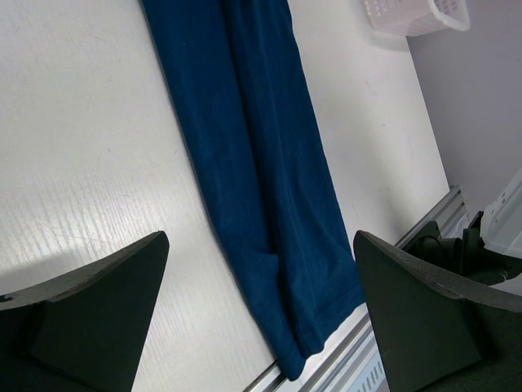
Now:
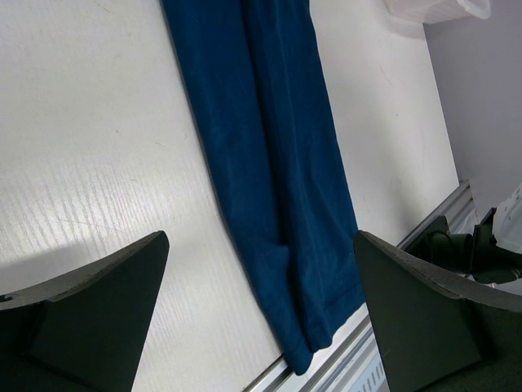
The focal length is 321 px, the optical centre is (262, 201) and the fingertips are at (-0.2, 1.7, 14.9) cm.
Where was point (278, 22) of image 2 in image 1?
[262, 43]
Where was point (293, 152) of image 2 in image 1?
[279, 164]
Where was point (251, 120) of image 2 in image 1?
[238, 135]
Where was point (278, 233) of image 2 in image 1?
[267, 242]
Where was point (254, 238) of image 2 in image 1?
[244, 247]
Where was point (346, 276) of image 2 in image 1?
[336, 282]
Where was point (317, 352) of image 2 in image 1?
[309, 358]
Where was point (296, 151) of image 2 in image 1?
[282, 163]
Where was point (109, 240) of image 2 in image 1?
[103, 252]
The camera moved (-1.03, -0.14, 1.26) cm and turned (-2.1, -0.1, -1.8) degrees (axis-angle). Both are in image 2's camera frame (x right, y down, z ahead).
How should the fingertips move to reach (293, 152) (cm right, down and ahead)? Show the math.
Same point in image 1: (279, 164)
Lens distortion: small
Corrected for the turn = (279, 164) rotated by (2.1, 0.1, 1.8) degrees = (281, 153)
Parallax in x = 281 - 293 = -12 px
Pixels from centre = 281 - 262 = 19 px
Depth = (focal length * move right - pixels from centre * move ahead) / parallax = (321 * (-1.03) - 19 * 1.26) / (-12) = (-330.63 - 23.94) / (-12) = -354.57 / (-12) = 29.5 cm
Right of the camera = (x - centre x) * depth / focal length = (293 - 262) * 29.5 / 321 = 2.8 cm
Down from the camera = (y - centre y) * depth / focal length = (152 - 201) * 29.5 / 321 = -4.5 cm
From the fingertips = (right, down, depth) - fingertips = (2.8, -4.5, 29.5) - (-0.2, 1.7, 14.9) = (3.0, -6.2, 14.6) cm
If I closed now, would that point be between the fingertips? no
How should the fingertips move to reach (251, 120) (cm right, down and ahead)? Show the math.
Same point in image 1: (238, 135)
Lens distortion: small
Corrected for the turn = (238, 135) rotated by (2.1, 0.1, 1.8) degrees = (241, 122)
Parallax in x = 241 - 251 = -10 px
Pixels from centre = 241 - 262 = -21 px
Depth = (focal length * move right - pixels from centre * move ahead) / parallax = (321 * (-1.03) - (-21) * 1.26) / (-10) = (-330.63 - (-26.46)) / (-10) = -304.17 / (-10) = 30.4 cm
Right of the camera = (x - centre x) * depth / focal length = (251 - 262) * 30.4 / 321 = -1.0 cm
Down from the camera = (y - centre y) * depth / focal length = (120 - 201) * 30.4 / 321 = -7.7 cm
From the fingertips = (right, down, depth) - fingertips = (-1.0, -7.7, 30.4) - (-0.2, 1.7, 14.9) = (-0.8, -9.4, 15.5) cm
If I closed now, would that point be between the fingertips? no
